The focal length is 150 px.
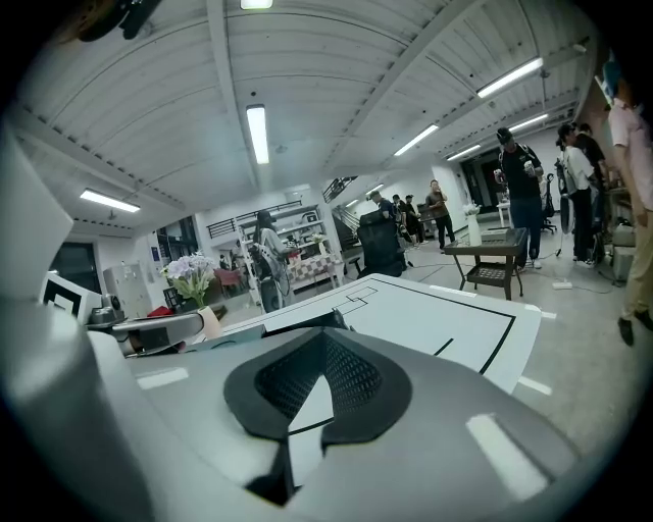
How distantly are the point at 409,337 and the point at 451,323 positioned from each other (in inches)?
3.49

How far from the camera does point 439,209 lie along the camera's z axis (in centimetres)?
295.9

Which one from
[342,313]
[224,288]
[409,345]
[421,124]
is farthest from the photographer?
[224,288]

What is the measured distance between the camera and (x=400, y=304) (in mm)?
373

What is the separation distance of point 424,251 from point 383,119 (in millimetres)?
3138

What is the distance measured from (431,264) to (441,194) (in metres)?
1.759

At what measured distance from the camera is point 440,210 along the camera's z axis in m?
2.950

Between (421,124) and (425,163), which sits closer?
(421,124)

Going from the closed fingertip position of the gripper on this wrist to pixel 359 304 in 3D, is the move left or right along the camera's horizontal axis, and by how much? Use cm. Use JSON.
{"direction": "right", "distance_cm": 11.1}

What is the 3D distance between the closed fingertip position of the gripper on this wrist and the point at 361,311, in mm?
336

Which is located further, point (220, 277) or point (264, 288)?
point (220, 277)

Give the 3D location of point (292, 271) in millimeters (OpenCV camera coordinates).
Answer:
(-446, 215, 2017)

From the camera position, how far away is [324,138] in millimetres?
2597

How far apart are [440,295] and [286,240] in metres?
3.379

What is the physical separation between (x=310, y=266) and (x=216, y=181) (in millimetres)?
2875

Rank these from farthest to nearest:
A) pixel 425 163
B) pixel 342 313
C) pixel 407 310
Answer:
pixel 425 163
pixel 342 313
pixel 407 310

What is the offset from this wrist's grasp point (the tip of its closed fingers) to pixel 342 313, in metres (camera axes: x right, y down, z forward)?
(0.055, 0.116, 0.324)

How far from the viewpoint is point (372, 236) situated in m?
1.940

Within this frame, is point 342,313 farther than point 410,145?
No

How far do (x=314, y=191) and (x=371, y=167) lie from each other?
201.5 centimetres

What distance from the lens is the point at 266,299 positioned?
6.176 feet

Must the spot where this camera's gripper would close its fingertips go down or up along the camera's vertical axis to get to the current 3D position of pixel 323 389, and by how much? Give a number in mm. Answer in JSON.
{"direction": "down", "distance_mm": 154}

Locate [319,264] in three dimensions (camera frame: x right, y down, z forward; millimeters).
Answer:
(-81, 123, 2093)

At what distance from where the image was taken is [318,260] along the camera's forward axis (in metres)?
2.091

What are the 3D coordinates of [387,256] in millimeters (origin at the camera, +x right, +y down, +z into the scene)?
(791, 10, 1898)

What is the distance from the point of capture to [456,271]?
1.973m

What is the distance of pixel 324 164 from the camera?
12.279ft
